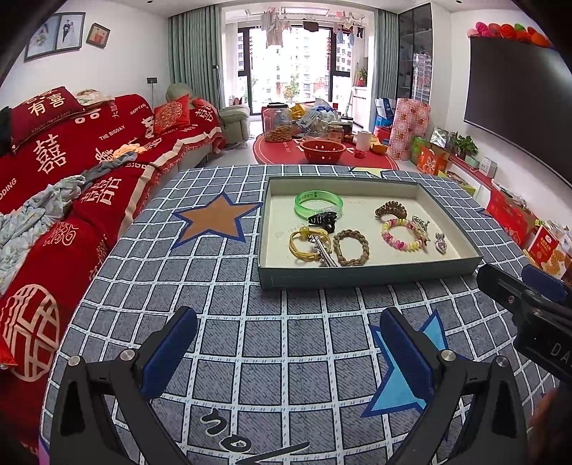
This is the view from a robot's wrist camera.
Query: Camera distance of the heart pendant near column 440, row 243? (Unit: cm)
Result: 26.7 cm
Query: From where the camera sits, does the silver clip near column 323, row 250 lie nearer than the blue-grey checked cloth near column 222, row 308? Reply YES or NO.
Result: NO
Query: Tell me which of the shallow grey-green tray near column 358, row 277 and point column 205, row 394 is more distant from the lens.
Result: The shallow grey-green tray near column 358, row 277
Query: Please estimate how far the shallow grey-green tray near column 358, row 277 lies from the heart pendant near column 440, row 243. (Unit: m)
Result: 0.164 m
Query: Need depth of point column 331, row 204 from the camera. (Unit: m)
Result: 0.352 m
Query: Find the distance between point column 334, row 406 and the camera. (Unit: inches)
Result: 5.4 in
